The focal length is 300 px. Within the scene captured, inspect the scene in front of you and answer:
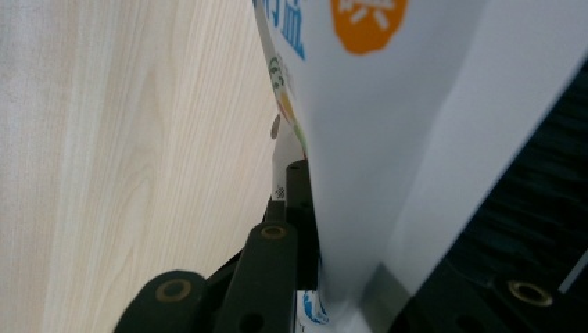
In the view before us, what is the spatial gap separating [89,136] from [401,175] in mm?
195

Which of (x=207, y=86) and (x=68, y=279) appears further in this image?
(x=207, y=86)

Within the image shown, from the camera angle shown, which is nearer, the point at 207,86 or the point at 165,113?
the point at 165,113

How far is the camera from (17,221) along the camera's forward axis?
6.49 inches

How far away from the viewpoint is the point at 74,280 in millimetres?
219

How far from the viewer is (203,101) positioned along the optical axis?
273mm

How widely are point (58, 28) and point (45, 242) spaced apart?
12.7cm

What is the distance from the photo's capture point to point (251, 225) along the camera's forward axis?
1.808ft

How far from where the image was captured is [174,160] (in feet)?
0.880

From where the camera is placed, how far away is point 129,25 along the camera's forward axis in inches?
7.01

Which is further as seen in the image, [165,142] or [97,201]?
[165,142]

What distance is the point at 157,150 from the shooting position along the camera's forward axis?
244mm

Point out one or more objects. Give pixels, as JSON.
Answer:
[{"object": "pouch", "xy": [387, 139]}]

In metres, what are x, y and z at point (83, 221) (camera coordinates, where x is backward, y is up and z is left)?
(-0.205, -0.038, 0.144)

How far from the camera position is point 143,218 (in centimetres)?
26.2

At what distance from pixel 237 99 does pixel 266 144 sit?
13.8 centimetres

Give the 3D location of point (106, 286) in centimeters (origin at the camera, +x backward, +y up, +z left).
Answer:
(-25.3, -10.2, 15.9)

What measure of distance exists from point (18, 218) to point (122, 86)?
0.308 ft
